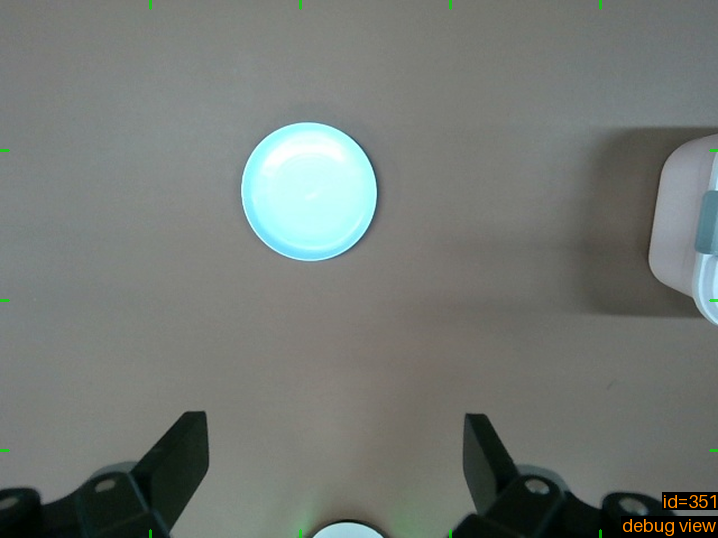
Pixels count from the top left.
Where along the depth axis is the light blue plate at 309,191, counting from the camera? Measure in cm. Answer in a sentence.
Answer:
From the lens, the light blue plate at 309,191 is about 59.9 centimeters away.
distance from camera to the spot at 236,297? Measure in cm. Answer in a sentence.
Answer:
The spot at 236,297 has a depth from the camera of 64.5 centimeters.
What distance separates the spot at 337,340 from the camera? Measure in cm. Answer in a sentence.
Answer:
As far as I can tell, the spot at 337,340 is 64.9 centimeters from the camera.
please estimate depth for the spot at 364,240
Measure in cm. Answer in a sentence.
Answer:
The spot at 364,240 lies at roughly 61.5 centimeters from the camera.
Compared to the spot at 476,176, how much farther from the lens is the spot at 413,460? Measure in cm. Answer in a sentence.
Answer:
The additional distance from the camera to the spot at 413,460, beyond the spot at 476,176, is 9.7 centimeters.
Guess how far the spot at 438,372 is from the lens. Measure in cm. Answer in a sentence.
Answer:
The photo places the spot at 438,372 at a depth of 65.1 centimeters.
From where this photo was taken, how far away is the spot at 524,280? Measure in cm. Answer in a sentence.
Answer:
Relative to the camera, the spot at 524,280 sits at a depth of 61.4 centimeters.
